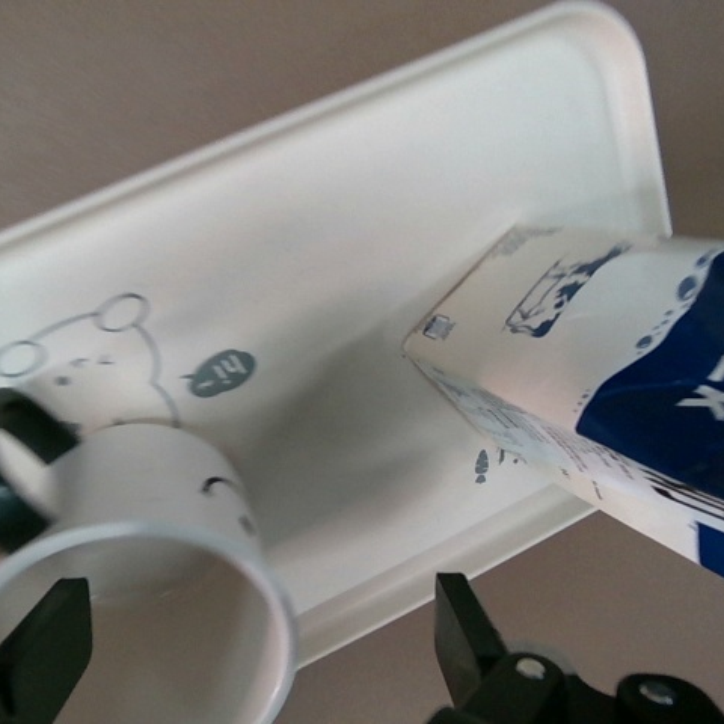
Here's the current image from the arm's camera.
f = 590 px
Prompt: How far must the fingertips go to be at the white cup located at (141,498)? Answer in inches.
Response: 1.7in away.

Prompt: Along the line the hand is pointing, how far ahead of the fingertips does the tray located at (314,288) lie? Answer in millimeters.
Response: The tray located at (314,288): 76mm.

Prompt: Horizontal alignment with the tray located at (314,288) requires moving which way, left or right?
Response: Right.

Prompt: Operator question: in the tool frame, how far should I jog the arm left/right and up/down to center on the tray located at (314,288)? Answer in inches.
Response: Go 0.6in to the right and 3.4in up.

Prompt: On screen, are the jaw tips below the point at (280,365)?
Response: Yes.

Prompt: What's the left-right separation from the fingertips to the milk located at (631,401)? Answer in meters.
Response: Best guess: 0.090m to the right.

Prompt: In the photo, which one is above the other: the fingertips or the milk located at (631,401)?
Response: The milk located at (631,401) appears above the fingertips in the photo.

